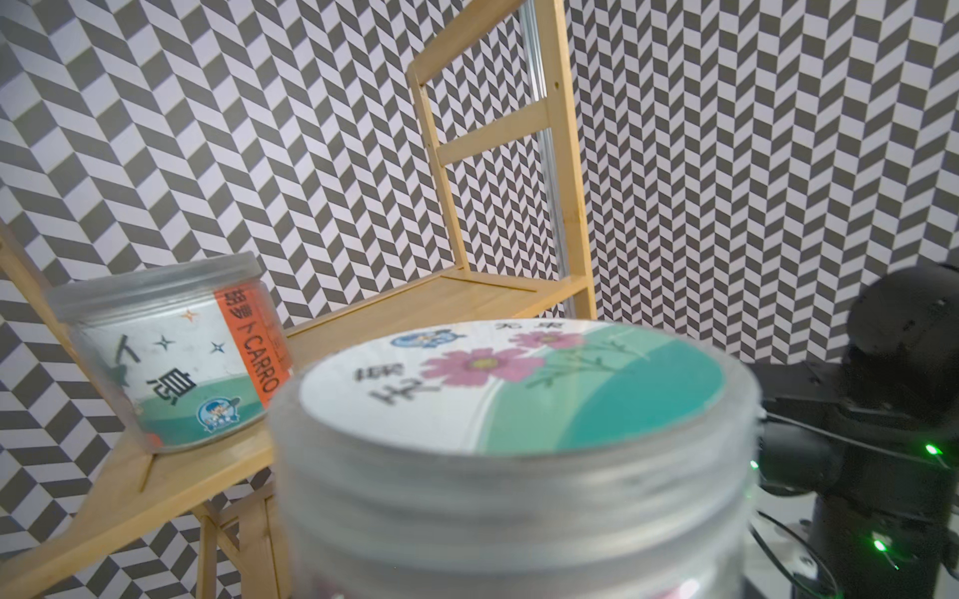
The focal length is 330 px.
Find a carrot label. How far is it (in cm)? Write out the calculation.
Position in the image: (171, 352)
Edges: (173, 305), (209, 438)
Apparent size = sqrt((209 - 173)**2 + (438 - 305)**2) = 138 px
Actual size ~ 6.4 cm
Distance from the camera = focal length * actual size / apparent size = 330 * 6.4 / 138 = 15.3 cm
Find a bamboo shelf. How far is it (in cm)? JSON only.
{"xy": [445, 297], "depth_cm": 34.8}
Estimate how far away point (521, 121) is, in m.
0.302
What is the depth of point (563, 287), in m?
0.299
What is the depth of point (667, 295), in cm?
83.7
